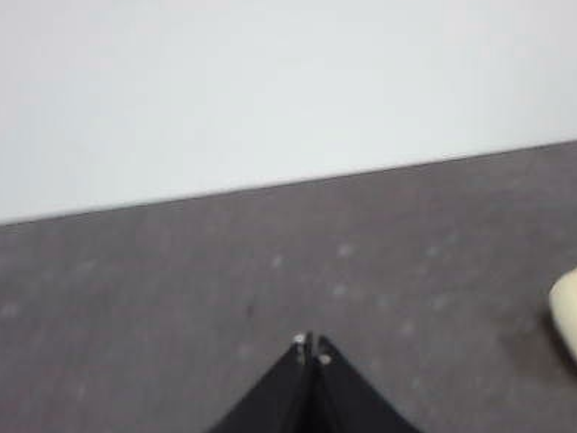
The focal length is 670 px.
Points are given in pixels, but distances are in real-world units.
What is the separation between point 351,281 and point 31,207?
15.90 inches

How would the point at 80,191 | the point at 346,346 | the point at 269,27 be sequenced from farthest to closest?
the point at 80,191
the point at 269,27
the point at 346,346

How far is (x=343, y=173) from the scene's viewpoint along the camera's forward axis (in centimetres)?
78.9

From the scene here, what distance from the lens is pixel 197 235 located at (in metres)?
0.69

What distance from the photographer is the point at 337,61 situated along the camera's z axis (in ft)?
2.40

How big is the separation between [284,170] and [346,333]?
12.27 inches

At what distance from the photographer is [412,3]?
71.2cm

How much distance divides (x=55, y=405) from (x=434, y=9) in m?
0.54

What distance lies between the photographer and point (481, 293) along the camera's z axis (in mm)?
529

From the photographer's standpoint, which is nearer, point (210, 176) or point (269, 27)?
point (269, 27)

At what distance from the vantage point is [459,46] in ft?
2.41

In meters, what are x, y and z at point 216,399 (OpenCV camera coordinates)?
(-0.048, 0.123, 0.451)

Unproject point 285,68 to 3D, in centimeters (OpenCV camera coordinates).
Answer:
(-0.3, -16.0, 72.9)

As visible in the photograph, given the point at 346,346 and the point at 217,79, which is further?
the point at 217,79

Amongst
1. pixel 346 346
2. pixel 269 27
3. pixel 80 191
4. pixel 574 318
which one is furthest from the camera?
pixel 80 191

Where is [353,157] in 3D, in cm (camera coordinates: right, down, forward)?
(7.6, -6.9, 77.8)

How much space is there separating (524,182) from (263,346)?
1.210ft

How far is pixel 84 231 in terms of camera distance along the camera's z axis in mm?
733

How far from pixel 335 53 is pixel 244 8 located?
4.25 inches

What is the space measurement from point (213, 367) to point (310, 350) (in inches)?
14.53

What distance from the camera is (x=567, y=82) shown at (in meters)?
0.76

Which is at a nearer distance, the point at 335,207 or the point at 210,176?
the point at 335,207

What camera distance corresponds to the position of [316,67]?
731 millimetres
